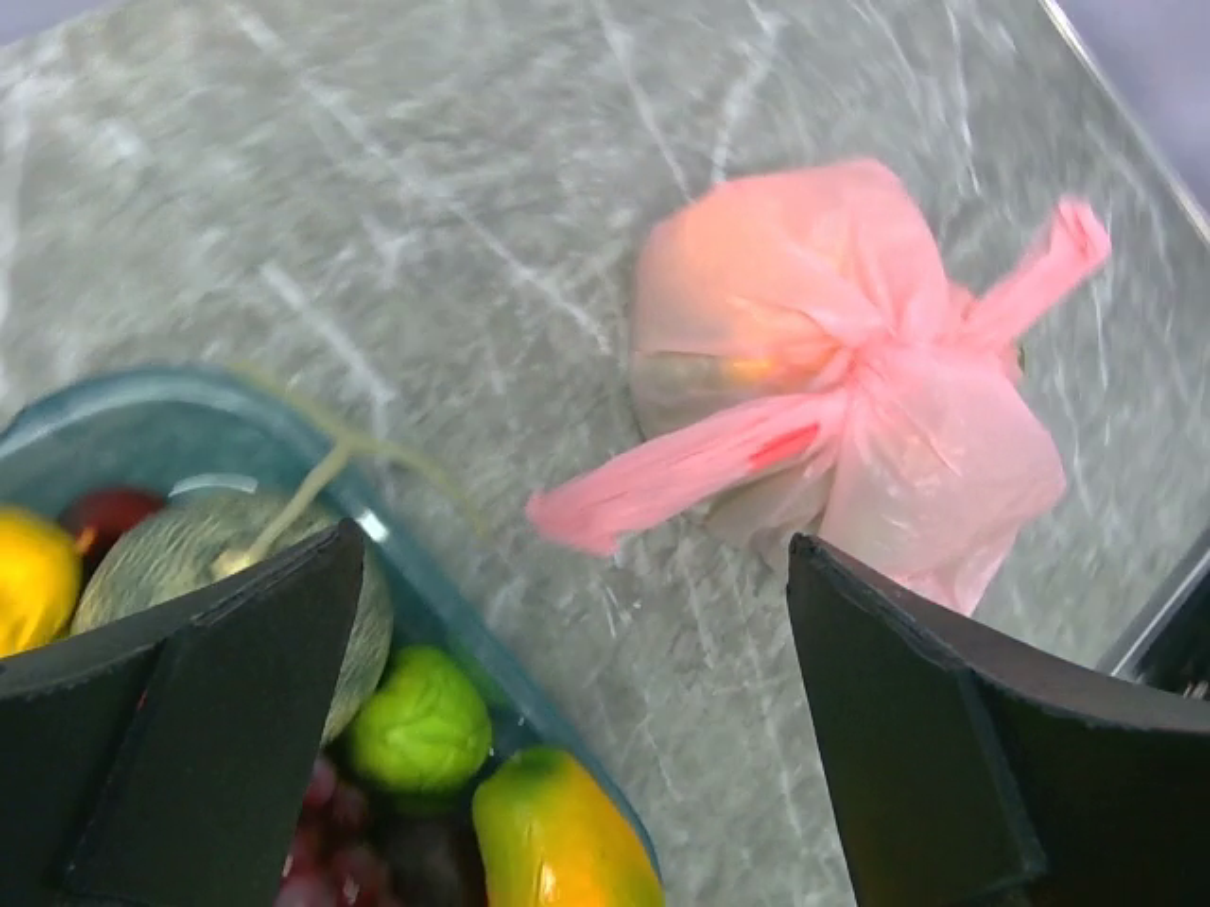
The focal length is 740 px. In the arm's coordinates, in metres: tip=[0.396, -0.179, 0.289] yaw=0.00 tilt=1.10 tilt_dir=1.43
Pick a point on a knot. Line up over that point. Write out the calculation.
Knot: at (866, 369)
Where the gripper would land: (467, 583)
Error right in the image ≈ 0.170 m
Error up in the image ≈ 0.099 m
Image right, in the arm's axes = (cos(yaw), sin(yaw)) = (cos(0.00), sin(0.00)) = (1.000, 0.000)
Image up, in the arm's axes = (-sin(yaw), cos(yaw)) = (0.000, 1.000)
Move = error right · image right + error up · image up = 0.170 · (1.000, 0.000) + 0.099 · (0.000, 1.000) = (0.170, 0.099) m
Target = tip + move = (0.396, -0.179) + (0.170, 0.099) = (0.566, -0.080) m
Length of the move = √(0.170² + 0.099²) = 0.197 m
Already lined up (within 0.02 m)? 0.197 ≥ 0.02, so no
